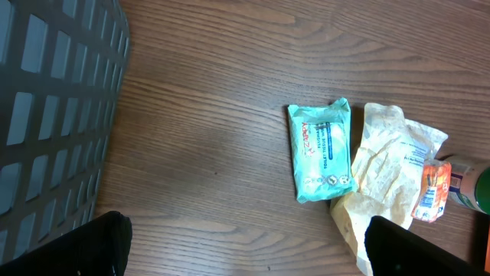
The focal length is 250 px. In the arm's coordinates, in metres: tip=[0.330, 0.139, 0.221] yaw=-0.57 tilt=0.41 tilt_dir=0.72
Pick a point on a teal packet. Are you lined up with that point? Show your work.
Teal packet: pixel (318, 123)
Spot straight below the gripper: (225, 153)
Gap right in the picture ~ 0.114 m
Gap up in the picture ~ 0.039 m
Picture right, in the arm's axes = (cos(yaw), sin(yaw)) = (cos(-0.57), sin(-0.57)) = (0.842, -0.540)
Picture up, in the arm's axes = (-sin(yaw), cos(yaw)) = (0.540, 0.842)
Move = gap right * picture right + gap up * picture up = 0.114 * (0.842, -0.540) + 0.039 * (0.540, 0.842) = (0.117, -0.029) m
Target = tip + move = (0.330, 0.139) + (0.117, -0.029) = (0.447, 0.110) m
Distance to move = sqrt(0.117**2 + (-0.029)**2) = 0.121 m
Lined up (within 0.02 m)? 0.121 >= 0.02, so no
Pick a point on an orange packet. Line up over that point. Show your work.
Orange packet: pixel (429, 207)
Spot straight below the gripper: (225, 153)
Gap right in the picture ~ 0.255 m
Gap up in the picture ~ -0.065 m
Picture right, in the arm's axes = (cos(yaw), sin(yaw)) = (cos(-0.57), sin(-0.57)) = (0.842, -0.540)
Picture up, in the arm's axes = (-sin(yaw), cos(yaw)) = (0.540, 0.842)
Move = gap right * picture right + gap up * picture up = 0.255 * (0.842, -0.540) + (-0.065) * (0.540, 0.842) = (0.180, -0.192) m
Target = tip + move = (0.330, 0.139) + (0.180, -0.192) = (0.510, -0.053) m
Distance to move = sqrt(0.180**2 + (-0.192)**2) = 0.263 m
Lined up before the move (within 0.02 m)? 0.263 >= 0.02, so no
